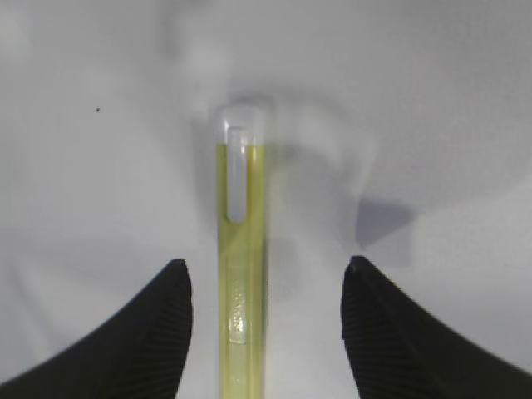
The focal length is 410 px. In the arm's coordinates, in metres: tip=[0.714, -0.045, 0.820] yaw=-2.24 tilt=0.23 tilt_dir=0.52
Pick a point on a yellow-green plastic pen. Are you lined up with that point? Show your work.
Yellow-green plastic pen: at (242, 273)
Going straight down, the gripper lands at: (276, 233)
Error right in the image ≈ -0.011 m
Error up in the image ≈ -0.015 m
Image right, in the arm's axes = (cos(yaw), sin(yaw)) = (cos(-2.24), sin(-2.24)) = (-0.620, -0.784)
Image up, in the arm's axes = (-sin(yaw), cos(yaw)) = (0.784, -0.620)
Move = error right × image right + error up × image up = -0.011 × (-0.620, -0.784) + (-0.015) × (0.784, -0.620) = (-0.005, 0.018) m
New position = tip + move = (0.714, -0.045) + (-0.005, 0.018) = (0.709, -0.027) m
Distance to move = √((-0.005)² + 0.018²) = 0.019 m
Lined up (within 0.02 m)? 0.019 < 0.02, so yes
